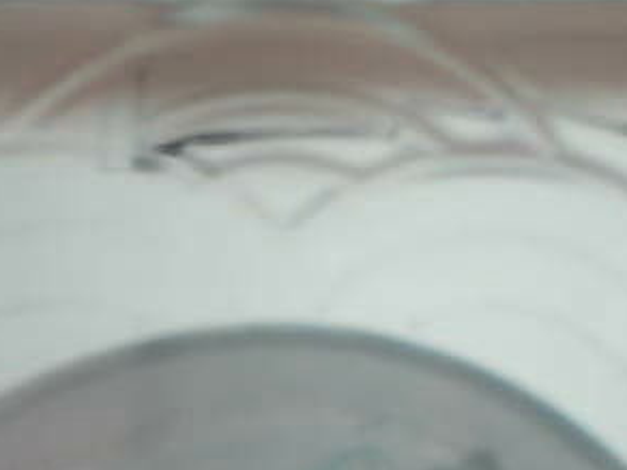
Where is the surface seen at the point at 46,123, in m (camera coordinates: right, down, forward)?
(-0.108, -0.045, 0.406)

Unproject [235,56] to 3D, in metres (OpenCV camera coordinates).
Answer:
(-0.036, -0.082, 0.456)

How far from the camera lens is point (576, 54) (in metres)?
0.481

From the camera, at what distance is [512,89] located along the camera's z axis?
0.447 meters

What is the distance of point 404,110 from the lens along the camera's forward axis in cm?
42.6

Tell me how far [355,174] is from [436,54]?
11.3cm

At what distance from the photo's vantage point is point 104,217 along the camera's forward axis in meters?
0.357

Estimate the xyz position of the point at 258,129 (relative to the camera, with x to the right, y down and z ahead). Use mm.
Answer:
(-23, -44, 410)

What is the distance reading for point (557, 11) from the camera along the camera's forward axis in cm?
50.2

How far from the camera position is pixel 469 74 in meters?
0.456

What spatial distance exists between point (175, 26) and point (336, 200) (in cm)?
15.2

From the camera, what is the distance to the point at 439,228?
1.177ft

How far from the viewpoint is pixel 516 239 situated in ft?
1.164

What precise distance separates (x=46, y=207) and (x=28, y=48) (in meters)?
0.129

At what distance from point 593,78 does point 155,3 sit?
0.695 ft

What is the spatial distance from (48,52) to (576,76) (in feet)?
0.807

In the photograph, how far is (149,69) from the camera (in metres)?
0.445
